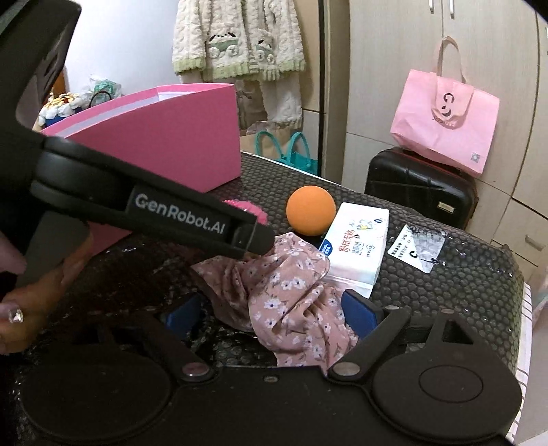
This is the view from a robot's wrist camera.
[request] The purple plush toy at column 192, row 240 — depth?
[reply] No purple plush toy visible.
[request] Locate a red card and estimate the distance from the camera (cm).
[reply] Red card not visible.
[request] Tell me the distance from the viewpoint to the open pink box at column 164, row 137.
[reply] 20 centimetres.
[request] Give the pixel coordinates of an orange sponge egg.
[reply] column 311, row 210
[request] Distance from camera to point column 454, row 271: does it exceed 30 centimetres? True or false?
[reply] False.
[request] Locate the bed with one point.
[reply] Not in this picture.
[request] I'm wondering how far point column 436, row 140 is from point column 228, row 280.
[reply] 73 centimetres.
